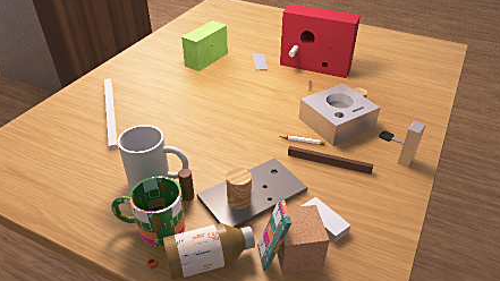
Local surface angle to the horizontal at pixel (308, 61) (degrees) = 90
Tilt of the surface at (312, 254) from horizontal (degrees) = 90
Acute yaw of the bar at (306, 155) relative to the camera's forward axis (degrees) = 71
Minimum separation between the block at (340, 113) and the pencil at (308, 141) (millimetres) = 9
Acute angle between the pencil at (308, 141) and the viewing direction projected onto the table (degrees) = 76
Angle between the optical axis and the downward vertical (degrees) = 51
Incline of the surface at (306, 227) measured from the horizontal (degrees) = 0
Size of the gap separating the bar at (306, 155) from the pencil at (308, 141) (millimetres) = 33
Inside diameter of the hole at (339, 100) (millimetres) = 52
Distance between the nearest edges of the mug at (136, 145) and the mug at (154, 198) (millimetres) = 34
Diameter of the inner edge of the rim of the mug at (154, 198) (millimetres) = 64
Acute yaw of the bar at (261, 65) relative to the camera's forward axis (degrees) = 6
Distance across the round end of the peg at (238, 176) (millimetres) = 38
